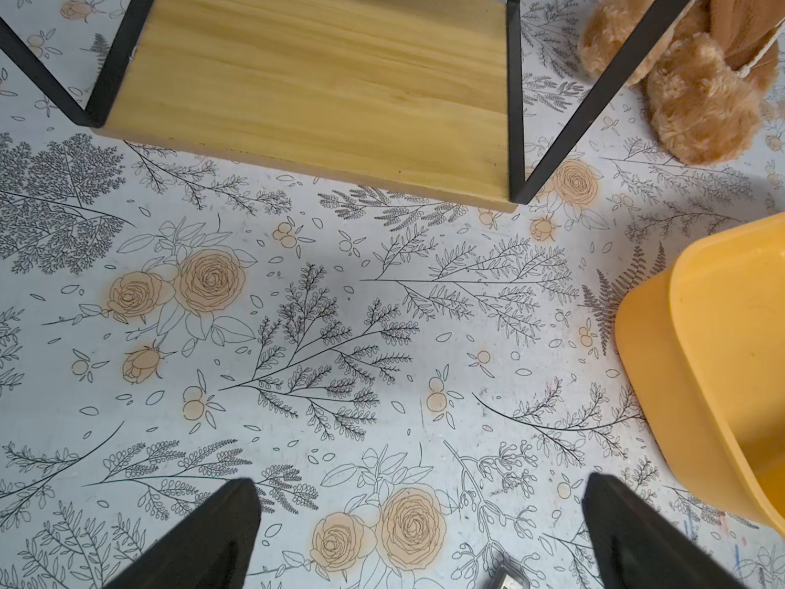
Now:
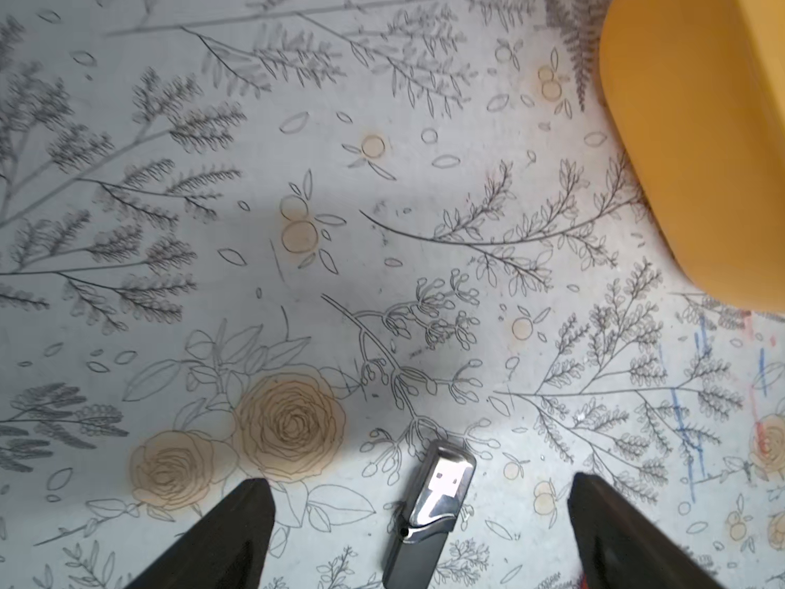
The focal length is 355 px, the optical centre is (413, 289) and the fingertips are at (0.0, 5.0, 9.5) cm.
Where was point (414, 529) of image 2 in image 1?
out of view
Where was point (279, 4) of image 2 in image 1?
[445, 276]
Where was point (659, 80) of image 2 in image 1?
[647, 357]
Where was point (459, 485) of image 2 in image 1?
out of view
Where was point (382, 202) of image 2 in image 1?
[485, 390]
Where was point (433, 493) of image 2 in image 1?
out of view
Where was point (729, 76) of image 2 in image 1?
[679, 371]
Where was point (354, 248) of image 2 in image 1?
[466, 415]
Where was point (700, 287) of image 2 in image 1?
[684, 486]
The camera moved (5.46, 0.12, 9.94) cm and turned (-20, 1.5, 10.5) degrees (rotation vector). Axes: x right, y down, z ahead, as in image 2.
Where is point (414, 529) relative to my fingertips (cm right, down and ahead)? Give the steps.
Match in image 1: out of view, so can't triangulate
Depth by eye: about 13.2 cm
Right of the camera: about 0.0 cm
Down from the camera: about 8.4 cm
Offset = (right, down, depth) - fingertips = (0.0, 8.4, 13.2) - (0.0, 5.0, 9.5) = (0.0, 3.4, 3.7) cm
Between the fingers? no
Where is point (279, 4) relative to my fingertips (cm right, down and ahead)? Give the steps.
Match in image 1: (445, 276)
Lens distortion: small
Corrected for the turn = (445, 276) rotated by (20, -1.5, -10.5) degrees = (423, 140)
Shift in x = 423 - 279 = 144 px
Pixels from centre = 423 - 413 = 10 px
Depth = (focal length * move right - pixels from centre * move ahead) / shift = (355 * 5.46 - 10 * 9.94) / 144 = (1938.3 - 99.4) / 144 = 1838.9 / 144 = 12.8 cm
Right of the camera: about -4.8 cm
Down from the camera: about -9.7 cm
Offset = (right, down, depth) - fingertips = (-4.8, -9.7, 12.8) - (0.0, 5.0, 9.5) = (-4.8, -14.7, 3.3) cm
Between the fingers? no
